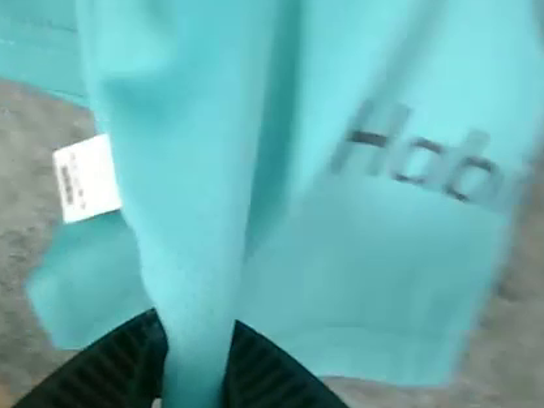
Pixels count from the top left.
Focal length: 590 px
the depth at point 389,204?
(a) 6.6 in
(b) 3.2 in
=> a
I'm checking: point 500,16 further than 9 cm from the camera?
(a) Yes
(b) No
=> a
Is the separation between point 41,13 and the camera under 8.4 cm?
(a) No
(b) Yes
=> a
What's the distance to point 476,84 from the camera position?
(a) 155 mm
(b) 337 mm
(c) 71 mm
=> a
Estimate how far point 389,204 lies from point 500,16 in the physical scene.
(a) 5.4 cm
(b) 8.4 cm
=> a
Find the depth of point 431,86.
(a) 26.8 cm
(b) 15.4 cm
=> b
